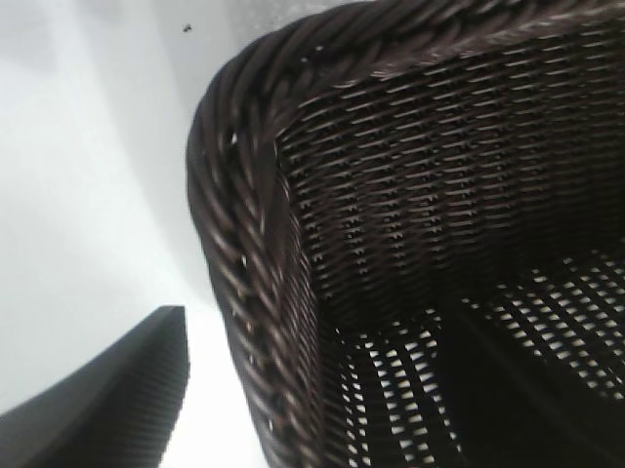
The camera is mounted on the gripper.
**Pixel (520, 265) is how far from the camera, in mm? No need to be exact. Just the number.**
277

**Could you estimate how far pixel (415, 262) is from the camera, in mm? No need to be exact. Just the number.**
260

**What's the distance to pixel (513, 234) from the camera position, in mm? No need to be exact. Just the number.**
267

